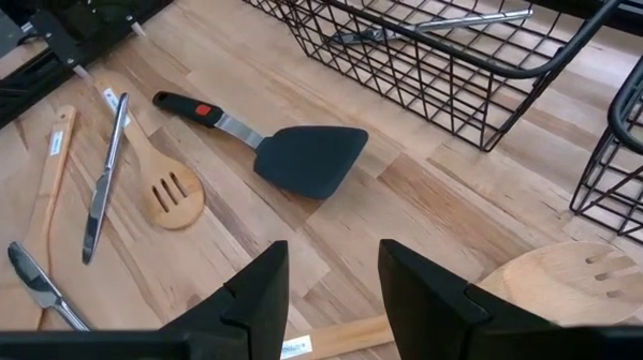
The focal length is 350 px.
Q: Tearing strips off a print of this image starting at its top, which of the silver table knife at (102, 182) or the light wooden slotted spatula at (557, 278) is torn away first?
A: the silver table knife
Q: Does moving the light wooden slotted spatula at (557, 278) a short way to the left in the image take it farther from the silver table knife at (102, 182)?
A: no
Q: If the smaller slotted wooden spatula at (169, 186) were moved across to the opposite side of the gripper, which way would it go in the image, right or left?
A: right
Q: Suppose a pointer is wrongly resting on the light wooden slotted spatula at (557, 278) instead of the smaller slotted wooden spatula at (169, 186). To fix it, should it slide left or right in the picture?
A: left
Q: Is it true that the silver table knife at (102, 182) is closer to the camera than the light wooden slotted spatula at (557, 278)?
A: no
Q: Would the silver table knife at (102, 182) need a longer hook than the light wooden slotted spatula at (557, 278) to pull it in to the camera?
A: yes
